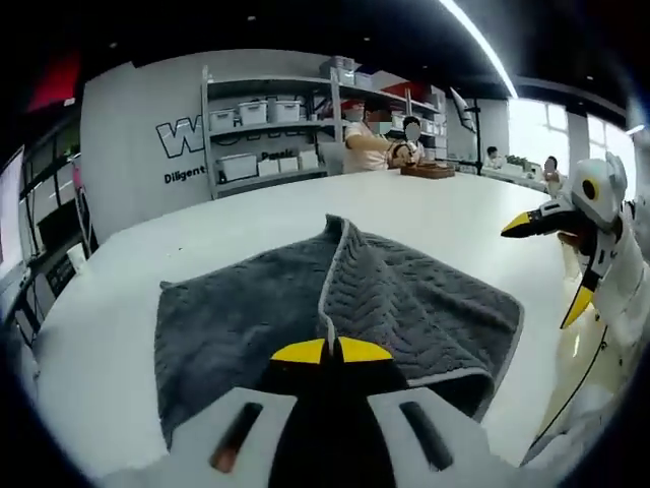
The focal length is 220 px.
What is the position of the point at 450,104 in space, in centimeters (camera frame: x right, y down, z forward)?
(315.9, -363.1, 408.9)

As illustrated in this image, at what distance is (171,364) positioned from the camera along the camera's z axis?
0.447 ft

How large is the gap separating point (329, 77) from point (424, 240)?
2.913 m

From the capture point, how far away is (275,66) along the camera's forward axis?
2130 millimetres

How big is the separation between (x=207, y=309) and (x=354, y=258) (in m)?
0.194

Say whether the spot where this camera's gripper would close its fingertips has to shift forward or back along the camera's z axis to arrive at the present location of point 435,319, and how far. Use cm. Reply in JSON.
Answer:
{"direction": "forward", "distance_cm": 5.8}

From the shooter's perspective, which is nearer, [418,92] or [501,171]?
[501,171]

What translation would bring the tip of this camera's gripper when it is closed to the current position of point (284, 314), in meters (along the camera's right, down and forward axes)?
(-0.043, 0.023, 0.085)

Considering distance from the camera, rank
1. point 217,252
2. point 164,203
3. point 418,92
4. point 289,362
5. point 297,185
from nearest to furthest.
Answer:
point 289,362 → point 217,252 → point 297,185 → point 164,203 → point 418,92

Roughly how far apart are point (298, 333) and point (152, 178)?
273.6 centimetres

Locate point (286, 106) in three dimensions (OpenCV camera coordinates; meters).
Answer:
(-0.456, -1.464, 1.935)

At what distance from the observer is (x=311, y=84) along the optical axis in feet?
7.063

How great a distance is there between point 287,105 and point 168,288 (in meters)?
2.294

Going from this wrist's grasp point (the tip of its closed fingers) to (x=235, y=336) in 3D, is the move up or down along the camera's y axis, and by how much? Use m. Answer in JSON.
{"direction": "down", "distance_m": 0.040}

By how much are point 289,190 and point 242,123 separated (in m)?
1.482

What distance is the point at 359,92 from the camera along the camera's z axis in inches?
99.48

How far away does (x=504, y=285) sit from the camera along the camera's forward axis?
0.222 m

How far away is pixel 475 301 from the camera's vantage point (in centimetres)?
19.2

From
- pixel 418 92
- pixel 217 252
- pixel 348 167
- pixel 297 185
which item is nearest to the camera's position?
pixel 217 252

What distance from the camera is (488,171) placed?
7.367ft

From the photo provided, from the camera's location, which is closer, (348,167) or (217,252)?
(217,252)

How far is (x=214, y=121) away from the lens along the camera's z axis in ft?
5.598

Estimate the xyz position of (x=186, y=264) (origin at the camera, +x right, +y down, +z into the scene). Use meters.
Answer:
(-0.271, 0.041, 0.341)

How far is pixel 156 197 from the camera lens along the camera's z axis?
1898 millimetres

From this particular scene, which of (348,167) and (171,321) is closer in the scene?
(171,321)

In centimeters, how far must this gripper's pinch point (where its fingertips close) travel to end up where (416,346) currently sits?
8.2

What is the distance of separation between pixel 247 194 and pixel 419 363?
955 millimetres
